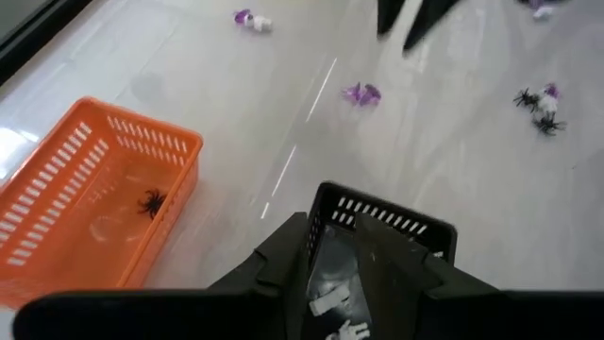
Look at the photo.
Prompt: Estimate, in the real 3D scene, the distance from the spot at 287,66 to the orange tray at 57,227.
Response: roughly 273 mm

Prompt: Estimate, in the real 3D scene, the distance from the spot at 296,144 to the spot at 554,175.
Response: roughly 281 mm

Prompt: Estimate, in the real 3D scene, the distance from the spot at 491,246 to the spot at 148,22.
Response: roughly 454 mm

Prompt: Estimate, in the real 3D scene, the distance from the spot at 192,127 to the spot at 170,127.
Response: roughly 70 mm

